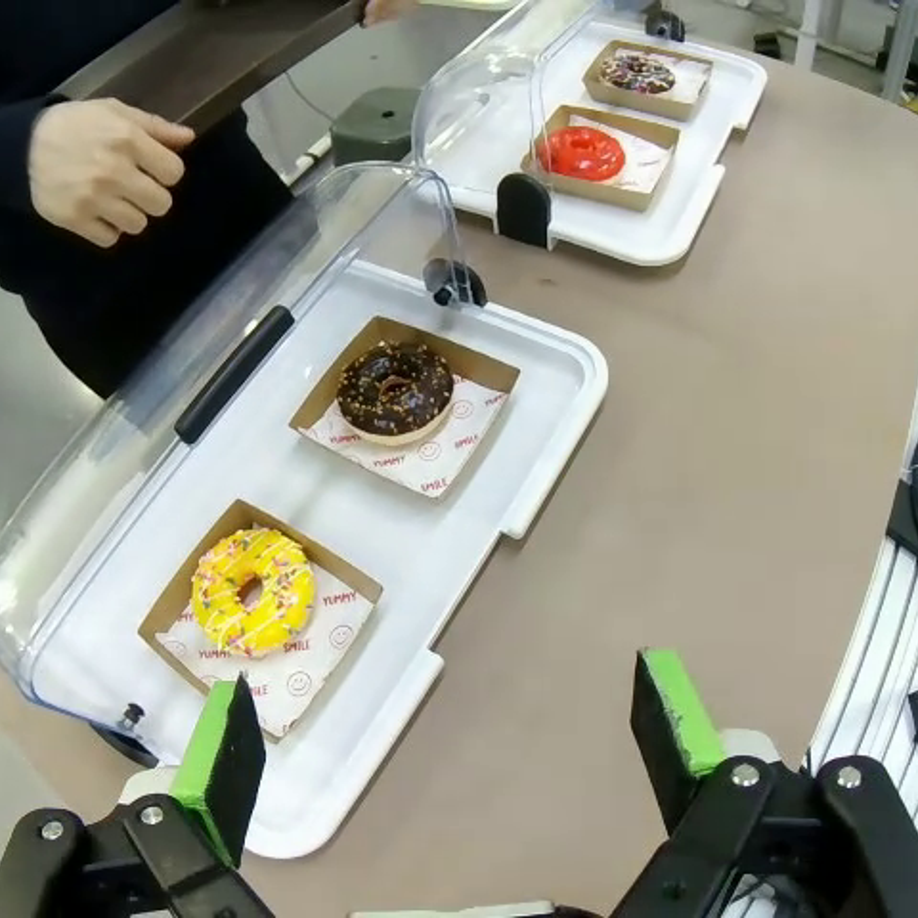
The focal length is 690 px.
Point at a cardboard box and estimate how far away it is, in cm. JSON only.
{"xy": [664, 134], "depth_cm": 67.8}
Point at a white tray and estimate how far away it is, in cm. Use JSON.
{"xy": [421, 546], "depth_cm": 50.6}
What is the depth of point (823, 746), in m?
0.516
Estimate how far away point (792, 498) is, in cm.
48.5
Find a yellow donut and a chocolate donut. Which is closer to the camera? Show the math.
Yellow donut: pixel (264, 555), depth ≈ 48.5 cm
Chocolate donut: pixel (396, 391), depth ≈ 54.3 cm
Depths: 48.5 < 54.3
Answer: yellow donut
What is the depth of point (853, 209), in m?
0.622
